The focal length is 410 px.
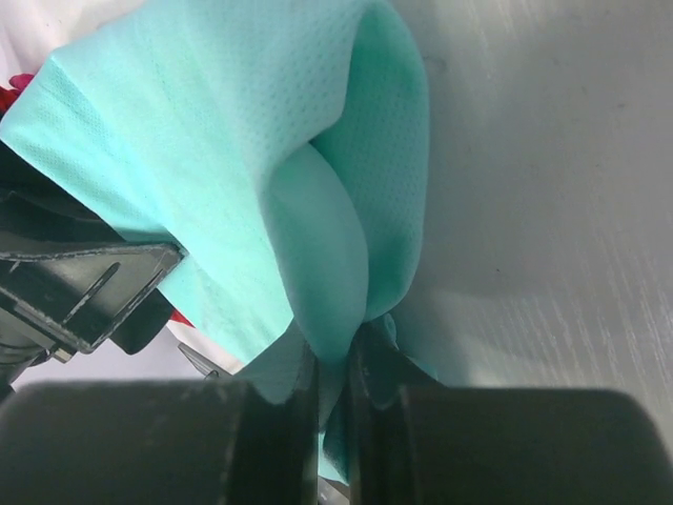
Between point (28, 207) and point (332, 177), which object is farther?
point (28, 207)

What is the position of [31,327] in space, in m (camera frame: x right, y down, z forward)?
(-0.179, 0.042, 0.240)

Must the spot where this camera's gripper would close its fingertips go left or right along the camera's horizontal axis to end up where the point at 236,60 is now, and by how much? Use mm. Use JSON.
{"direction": "left", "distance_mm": 22}

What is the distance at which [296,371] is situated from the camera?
3.22 inches

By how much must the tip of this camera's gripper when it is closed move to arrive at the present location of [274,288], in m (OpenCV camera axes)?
(-0.025, -0.004, 0.029)

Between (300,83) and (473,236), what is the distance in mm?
63

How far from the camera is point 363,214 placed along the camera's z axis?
106 mm

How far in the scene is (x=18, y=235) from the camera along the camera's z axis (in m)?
0.225

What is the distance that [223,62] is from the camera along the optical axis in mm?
98

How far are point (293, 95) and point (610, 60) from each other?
61mm

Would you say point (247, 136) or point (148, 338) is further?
point (148, 338)

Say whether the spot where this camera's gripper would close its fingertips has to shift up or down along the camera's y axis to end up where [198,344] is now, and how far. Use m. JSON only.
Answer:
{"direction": "down", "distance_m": 0.125}

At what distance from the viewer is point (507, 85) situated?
0.297 ft

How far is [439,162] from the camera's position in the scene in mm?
112

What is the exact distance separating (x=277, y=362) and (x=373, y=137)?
0.186ft

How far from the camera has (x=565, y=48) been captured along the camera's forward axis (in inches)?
3.15

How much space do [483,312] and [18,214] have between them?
252 mm

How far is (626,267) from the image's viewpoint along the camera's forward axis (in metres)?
0.091

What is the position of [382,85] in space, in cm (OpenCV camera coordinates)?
(1.1, -3.9, 9.4)

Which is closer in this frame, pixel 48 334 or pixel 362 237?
pixel 362 237

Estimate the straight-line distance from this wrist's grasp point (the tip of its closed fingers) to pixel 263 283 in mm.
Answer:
44

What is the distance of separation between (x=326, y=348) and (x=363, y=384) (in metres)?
0.026

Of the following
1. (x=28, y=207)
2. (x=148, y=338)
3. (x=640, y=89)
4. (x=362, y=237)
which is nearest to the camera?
(x=640, y=89)

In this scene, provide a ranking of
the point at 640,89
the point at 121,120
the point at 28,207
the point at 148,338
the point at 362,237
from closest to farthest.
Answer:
1. the point at 640,89
2. the point at 362,237
3. the point at 121,120
4. the point at 28,207
5. the point at 148,338

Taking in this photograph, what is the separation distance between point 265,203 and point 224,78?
0.034m

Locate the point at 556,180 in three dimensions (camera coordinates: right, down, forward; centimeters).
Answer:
(5.1, -1.7, 9.3)

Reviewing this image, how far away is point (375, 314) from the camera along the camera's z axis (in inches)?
4.61
